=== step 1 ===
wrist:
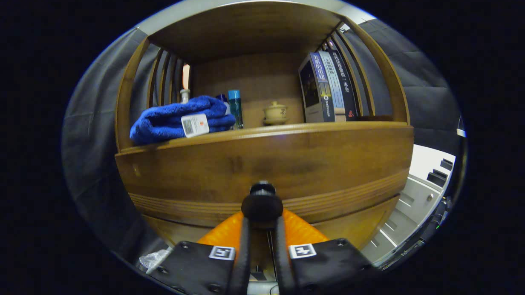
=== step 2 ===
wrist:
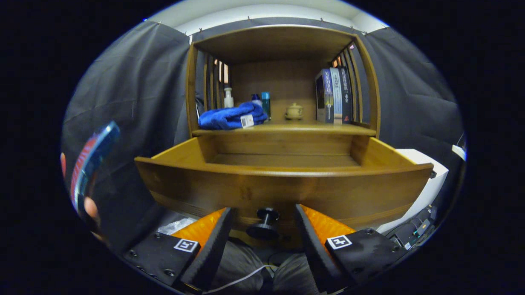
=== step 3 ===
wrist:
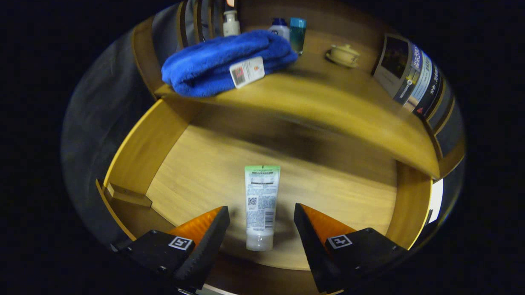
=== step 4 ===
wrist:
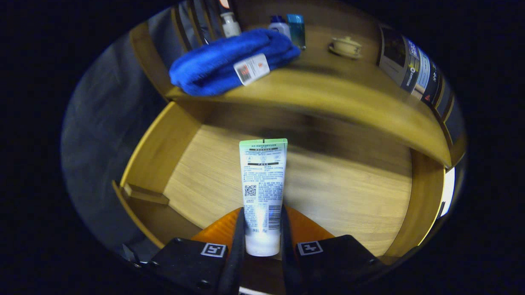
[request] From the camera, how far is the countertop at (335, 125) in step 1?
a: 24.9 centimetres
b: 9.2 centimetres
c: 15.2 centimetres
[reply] c
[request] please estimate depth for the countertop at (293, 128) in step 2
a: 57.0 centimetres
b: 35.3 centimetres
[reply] b
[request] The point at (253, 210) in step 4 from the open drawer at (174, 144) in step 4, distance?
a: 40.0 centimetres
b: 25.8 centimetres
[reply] b
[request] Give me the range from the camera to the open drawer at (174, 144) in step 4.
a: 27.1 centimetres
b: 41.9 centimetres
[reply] a
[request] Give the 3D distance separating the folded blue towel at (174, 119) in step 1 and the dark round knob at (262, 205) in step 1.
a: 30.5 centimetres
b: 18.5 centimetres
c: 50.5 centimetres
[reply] b
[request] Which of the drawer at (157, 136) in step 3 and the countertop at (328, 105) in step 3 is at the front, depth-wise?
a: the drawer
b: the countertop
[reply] b
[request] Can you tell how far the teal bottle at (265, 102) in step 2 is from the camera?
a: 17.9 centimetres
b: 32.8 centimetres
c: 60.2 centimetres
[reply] c
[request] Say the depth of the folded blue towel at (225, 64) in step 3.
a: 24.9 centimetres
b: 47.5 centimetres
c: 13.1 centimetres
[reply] c
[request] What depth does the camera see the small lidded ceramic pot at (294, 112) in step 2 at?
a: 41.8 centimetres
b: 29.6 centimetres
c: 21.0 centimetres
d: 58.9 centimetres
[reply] d
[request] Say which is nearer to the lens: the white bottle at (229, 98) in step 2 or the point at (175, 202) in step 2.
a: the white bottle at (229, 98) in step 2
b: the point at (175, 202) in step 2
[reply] b
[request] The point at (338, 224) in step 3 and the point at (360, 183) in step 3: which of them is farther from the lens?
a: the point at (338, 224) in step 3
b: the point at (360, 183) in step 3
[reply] b
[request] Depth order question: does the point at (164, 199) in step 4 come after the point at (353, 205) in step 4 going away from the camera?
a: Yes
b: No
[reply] a
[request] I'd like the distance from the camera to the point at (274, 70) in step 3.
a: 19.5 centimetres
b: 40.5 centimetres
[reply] a
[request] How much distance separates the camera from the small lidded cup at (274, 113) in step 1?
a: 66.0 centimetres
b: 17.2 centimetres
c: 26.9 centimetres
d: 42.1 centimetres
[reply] d
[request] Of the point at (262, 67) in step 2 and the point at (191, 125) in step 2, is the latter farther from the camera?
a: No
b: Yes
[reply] a
